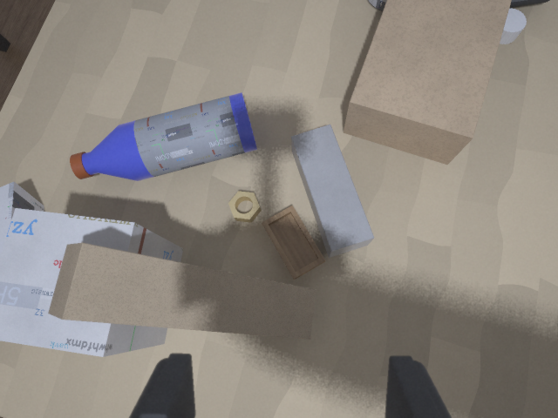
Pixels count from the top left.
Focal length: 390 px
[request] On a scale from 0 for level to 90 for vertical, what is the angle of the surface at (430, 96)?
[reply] 0 degrees
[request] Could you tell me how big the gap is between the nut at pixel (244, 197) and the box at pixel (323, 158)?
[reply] 5.7 centimetres
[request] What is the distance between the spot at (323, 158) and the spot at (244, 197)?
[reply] 10.2 centimetres
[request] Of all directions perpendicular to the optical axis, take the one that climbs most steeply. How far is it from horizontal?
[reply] 16 degrees
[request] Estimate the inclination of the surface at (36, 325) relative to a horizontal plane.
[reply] 0 degrees
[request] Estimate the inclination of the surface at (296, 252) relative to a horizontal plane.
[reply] 0 degrees
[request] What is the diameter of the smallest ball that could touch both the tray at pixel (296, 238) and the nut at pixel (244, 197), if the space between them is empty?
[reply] 1.2 centimetres
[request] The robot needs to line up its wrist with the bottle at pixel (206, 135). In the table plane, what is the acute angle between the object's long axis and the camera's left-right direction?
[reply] 14 degrees
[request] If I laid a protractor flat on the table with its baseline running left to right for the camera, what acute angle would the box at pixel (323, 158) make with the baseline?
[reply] 73 degrees
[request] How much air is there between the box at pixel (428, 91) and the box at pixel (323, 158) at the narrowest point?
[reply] 2.2 centimetres
